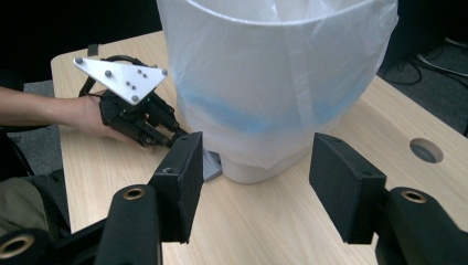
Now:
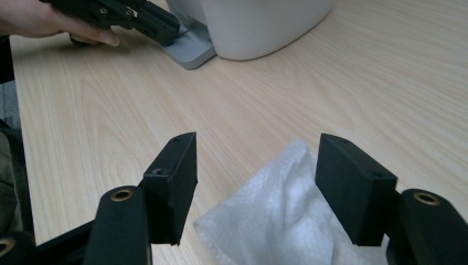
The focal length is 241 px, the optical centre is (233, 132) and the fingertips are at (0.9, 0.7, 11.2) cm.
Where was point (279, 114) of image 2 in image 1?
[260, 240]
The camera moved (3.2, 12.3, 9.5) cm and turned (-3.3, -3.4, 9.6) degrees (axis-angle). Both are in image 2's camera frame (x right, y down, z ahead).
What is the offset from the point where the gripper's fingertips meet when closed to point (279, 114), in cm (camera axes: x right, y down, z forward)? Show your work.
Same point in image 1: (260, 240)
Lens distortion: small
Corrected for the turn = (260, 240) rotated by (3.3, 3.4, -9.6) degrees = (290, 218)
Parallax in y = 218 − 114 = 104 px
Pixels from centre = 218 − 132 = 86 px
Depth = (focal length × move down − pixels from centre × move ahead) / parallax = (241 × 12.3 − 86 × 9.5) / 104 = (2964.3 − 817) / 104 = 2147.3 / 104 = 20.6 cm
Right of the camera = (x − centre x) × depth / focal length = (279 − 233) × 20.6 / 241 = 3.9 cm
Down from the camera = (y − centre y) × depth / focal length = (114 − 132) × 20.6 / 241 = -1.5 cm
Offset = (right, down, depth) − fingertips = (3.9, -1.5, 20.6) − (0.9, 0.7, 11.2) = (3.0, -2.2, 9.4) cm
If I closed now, would that point be between the fingertips? no
